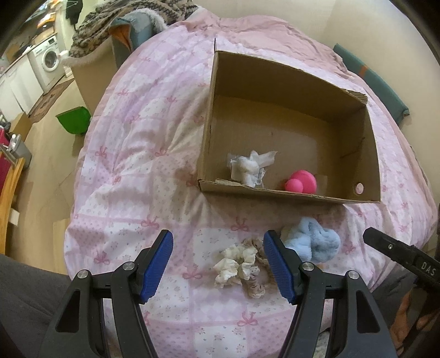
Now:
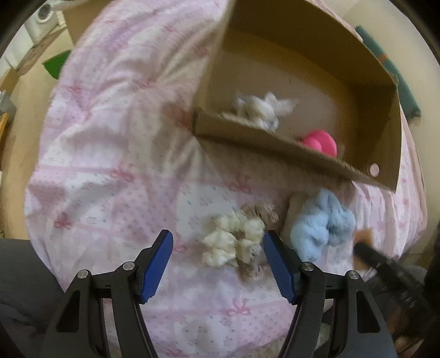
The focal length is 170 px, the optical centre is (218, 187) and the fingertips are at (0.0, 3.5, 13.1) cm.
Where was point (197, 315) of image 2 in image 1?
[212, 326]
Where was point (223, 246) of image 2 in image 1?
[227, 268]
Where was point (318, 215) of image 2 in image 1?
[300, 238]
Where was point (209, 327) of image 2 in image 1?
[223, 335]
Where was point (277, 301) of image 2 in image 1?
[281, 313]
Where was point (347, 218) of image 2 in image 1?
[329, 236]
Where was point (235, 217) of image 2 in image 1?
[236, 248]
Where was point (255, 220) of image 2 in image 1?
[250, 248]
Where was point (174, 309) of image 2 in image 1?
[193, 322]
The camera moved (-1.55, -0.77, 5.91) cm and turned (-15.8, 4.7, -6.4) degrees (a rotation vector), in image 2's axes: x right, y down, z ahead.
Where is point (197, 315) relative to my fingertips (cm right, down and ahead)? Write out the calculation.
In image 1: (212, 326)
Lens distortion: too large to triangulate
Depth by eye ≈ 12.6 cm
Right of the camera ≈ -2.0 cm
Down from the camera ≈ 12.1 cm
Offset = (right, down, depth) − fingertips = (-2.0, 12.1, 12.6) − (0.0, 3.5, 13.1) = (-2.0, 8.6, -0.5) cm
Is that point where the fingertips would close? no
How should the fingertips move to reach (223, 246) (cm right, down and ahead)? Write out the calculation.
In image 1: (227, 268)
Lens distortion: too large to triangulate
Depth by eye ≈ 12.6 cm
Right of the camera ≈ 0.4 cm
Down from the camera ≈ 4.6 cm
Offset = (right, down, depth) − fingertips = (0.4, 4.6, 12.6) − (0.0, 3.5, 13.1) = (0.4, 1.1, -0.5) cm
Is that point where the fingertips would close? yes
